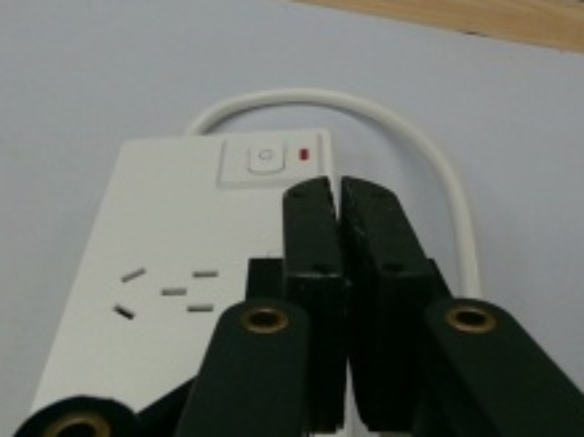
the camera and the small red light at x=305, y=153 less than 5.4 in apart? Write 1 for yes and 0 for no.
0
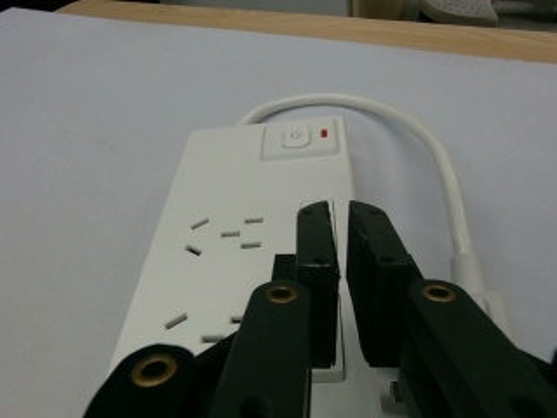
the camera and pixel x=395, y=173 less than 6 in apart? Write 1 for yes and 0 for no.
0
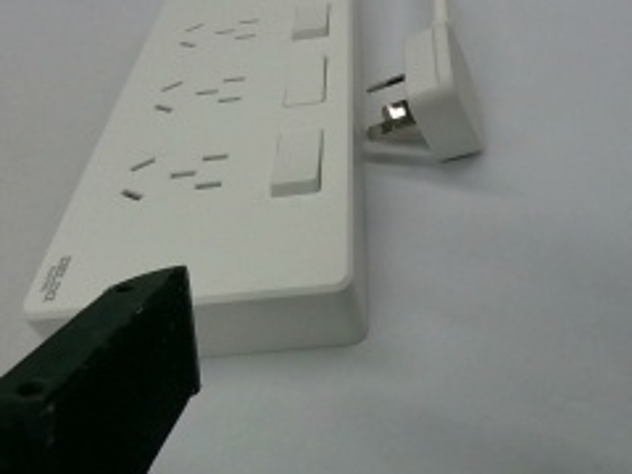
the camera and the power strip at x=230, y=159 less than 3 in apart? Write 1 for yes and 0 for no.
0
